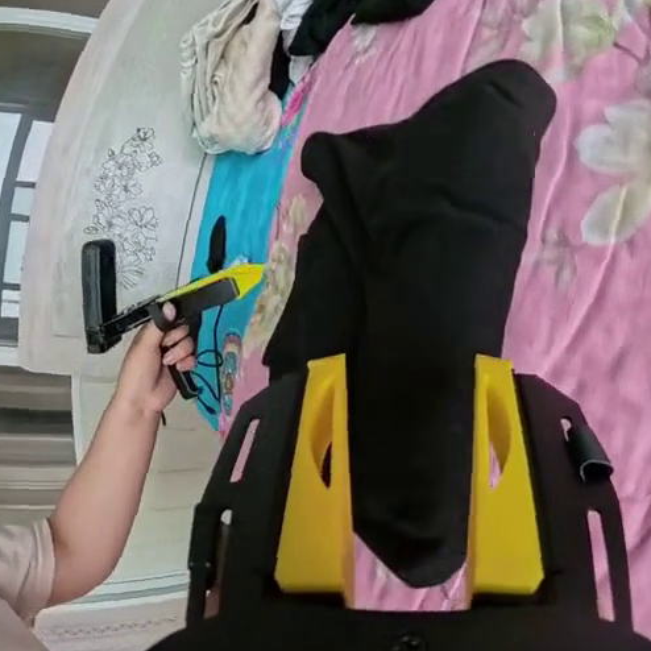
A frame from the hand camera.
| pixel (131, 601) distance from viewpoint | 1.062 metres |
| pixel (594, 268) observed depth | 0.168 metres |
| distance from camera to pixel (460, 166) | 0.192 metres |
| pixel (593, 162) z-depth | 0.169 metres |
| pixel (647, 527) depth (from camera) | 0.121 metres |
